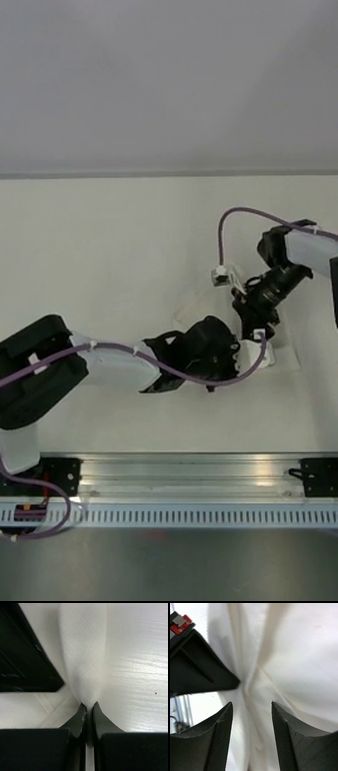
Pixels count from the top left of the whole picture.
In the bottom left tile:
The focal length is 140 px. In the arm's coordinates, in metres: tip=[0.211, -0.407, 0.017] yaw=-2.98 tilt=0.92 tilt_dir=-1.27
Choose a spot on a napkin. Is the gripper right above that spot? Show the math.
Napkin: pixel (82, 655)
Where the gripper would land: (90, 704)
Error right in the picture ≈ -0.005 m
Error up in the picture ≈ 0.050 m
Picture right, in the arm's axes = (cos(yaw), sin(yaw)) = (cos(-2.98), sin(-2.98)) = (-0.987, -0.161)
Picture up, in the arm's axes = (-sin(yaw), cos(yaw)) = (0.161, -0.987)
Move = error right * picture right + error up * picture up = -0.005 * (-0.987, -0.161) + 0.050 * (0.161, -0.987) = (0.013, -0.049) m
Goal = tip + move = (0.211, -0.407) + (0.013, -0.049) = (0.224, -0.456) m
Distance to move = sqrt(0.013^2 + (-0.049)^2) = 0.051 m
Lined up (within 0.02 m)? 0.051 >= 0.02, so no
